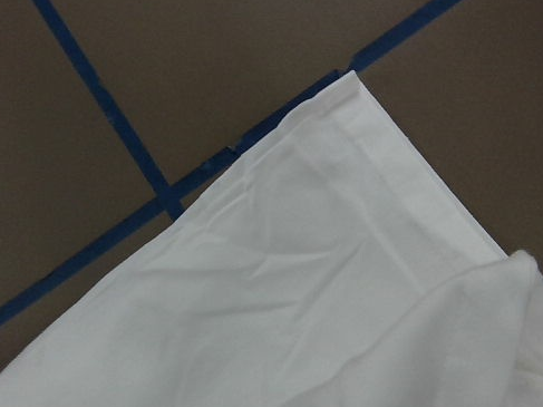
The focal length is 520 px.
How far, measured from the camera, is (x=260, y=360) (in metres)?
0.29

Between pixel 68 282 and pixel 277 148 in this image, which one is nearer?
pixel 277 148

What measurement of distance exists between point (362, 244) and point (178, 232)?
0.350 ft

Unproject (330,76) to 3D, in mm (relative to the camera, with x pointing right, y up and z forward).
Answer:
(34, 73, 292)

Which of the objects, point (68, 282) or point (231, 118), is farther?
point (68, 282)

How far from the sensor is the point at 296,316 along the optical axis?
0.953ft

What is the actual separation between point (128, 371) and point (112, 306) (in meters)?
0.04

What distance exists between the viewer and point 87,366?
312 millimetres

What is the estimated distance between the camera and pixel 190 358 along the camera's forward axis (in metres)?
0.30

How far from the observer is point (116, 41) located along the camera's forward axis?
0.32 metres

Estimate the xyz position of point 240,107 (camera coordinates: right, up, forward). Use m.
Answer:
(-0.018, 0.057, 0.303)

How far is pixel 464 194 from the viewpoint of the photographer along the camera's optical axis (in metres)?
0.28

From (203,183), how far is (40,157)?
10.9cm

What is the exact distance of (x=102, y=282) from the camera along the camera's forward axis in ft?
1.03

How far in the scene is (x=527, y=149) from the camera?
0.888 ft

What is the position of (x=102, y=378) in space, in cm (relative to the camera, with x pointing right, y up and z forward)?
(-9.9, -10.2, 30.9)

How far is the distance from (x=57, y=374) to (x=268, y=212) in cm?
16.0

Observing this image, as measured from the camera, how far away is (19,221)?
0.33m

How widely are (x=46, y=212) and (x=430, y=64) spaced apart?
0.25 meters

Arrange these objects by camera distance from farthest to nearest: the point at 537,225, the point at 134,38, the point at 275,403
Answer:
the point at 134,38 > the point at 275,403 > the point at 537,225

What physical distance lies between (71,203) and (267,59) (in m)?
0.15

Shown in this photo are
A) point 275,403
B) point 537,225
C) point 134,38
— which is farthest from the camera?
point 134,38

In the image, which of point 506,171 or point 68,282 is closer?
point 506,171
